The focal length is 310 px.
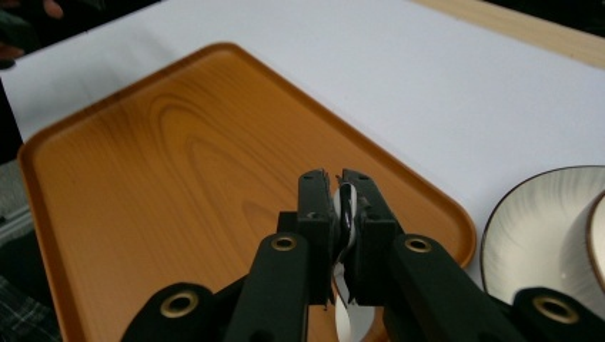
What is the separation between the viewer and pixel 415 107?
309 millimetres

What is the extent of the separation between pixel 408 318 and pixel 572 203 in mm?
227

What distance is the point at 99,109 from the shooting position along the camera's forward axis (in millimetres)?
362

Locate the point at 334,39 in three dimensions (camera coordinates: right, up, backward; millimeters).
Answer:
(42, 170, -399)

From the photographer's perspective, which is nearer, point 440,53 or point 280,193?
point 280,193

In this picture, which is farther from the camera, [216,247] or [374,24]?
[374,24]

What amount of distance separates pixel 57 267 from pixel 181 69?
0.257 m

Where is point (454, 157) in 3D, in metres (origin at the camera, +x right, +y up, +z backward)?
(0.132, 0.012, -0.268)

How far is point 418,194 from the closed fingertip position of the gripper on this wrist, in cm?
15.9

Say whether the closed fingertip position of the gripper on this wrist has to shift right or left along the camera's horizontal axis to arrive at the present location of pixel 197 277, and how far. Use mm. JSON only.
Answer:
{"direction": "left", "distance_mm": 86}

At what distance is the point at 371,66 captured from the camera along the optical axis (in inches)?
14.05

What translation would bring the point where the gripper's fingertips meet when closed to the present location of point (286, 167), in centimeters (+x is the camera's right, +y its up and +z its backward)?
(-2.3, 1.0, -16.9)

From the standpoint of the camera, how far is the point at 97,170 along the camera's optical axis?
12.18 inches

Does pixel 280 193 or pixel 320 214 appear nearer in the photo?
pixel 320 214

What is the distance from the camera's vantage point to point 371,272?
0.251ft

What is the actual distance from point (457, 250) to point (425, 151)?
94 mm

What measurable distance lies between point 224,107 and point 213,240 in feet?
0.516

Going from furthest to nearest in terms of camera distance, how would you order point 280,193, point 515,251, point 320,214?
point 280,193, point 515,251, point 320,214

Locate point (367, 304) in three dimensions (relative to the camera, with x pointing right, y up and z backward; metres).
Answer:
(0.017, -0.034, -0.079)

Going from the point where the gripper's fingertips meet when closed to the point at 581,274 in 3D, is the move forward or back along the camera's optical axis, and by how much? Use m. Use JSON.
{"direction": "forward", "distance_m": 0.029}

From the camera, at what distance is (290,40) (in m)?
0.411

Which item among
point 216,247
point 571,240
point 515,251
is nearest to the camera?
point 571,240

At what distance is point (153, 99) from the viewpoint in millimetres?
366

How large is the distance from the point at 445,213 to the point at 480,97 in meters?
0.145

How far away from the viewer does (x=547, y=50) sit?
335 millimetres

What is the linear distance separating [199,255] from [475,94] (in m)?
0.299

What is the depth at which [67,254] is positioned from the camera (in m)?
0.256
